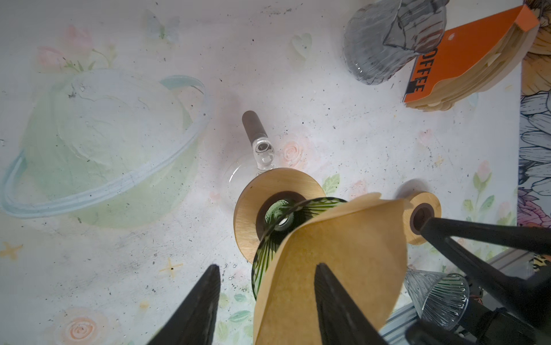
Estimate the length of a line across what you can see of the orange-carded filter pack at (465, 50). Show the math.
Real size ≈ 10.5 cm
Edges: (454, 27), (485, 90)
Apparent size = √((485 − 454)² + (90 − 27)²) = 70 px
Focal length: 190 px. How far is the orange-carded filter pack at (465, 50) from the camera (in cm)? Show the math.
Depth = focal length × real size / apparent size = 190 × 10.5 / 70 = 28.5 cm
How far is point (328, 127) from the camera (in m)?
0.33
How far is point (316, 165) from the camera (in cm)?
33.0
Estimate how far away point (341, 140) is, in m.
0.34
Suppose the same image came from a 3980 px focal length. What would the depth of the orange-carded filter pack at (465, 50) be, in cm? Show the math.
Depth = focal length × real size / apparent size = 3980 × 10.5 / 70 = 597.0 cm
